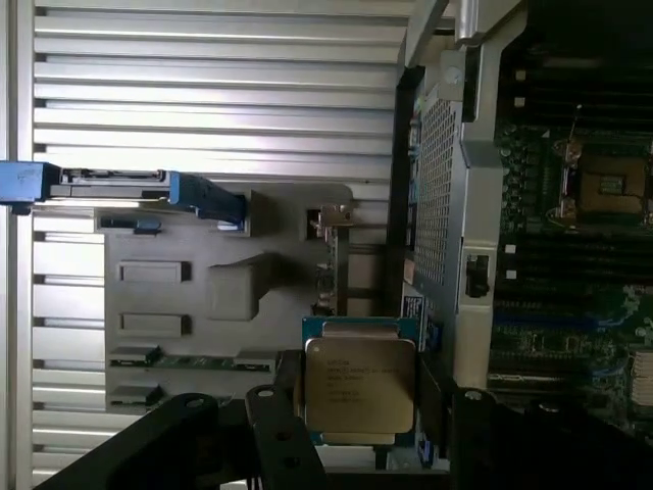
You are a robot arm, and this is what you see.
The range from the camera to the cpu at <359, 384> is 13.6 cm.
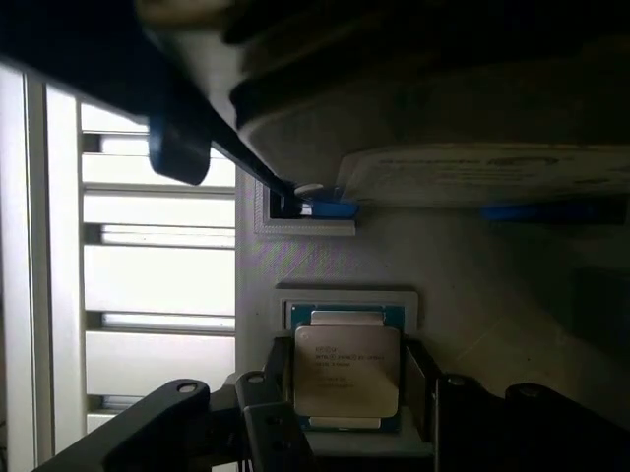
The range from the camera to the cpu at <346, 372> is 15.1 cm.
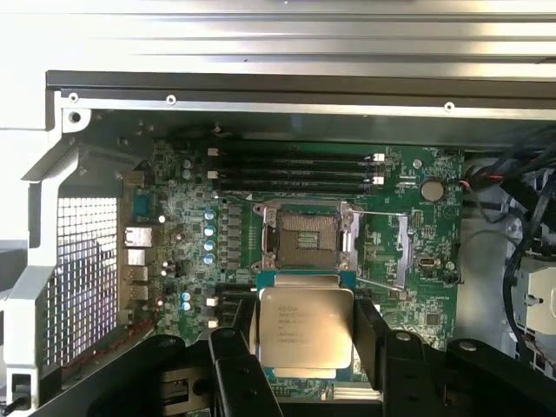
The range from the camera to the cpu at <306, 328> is 14.0 cm.
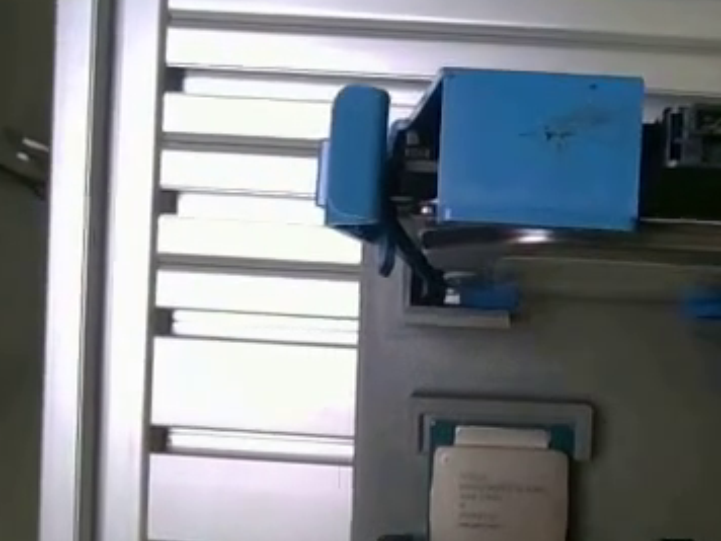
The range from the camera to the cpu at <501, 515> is 23.7 cm.
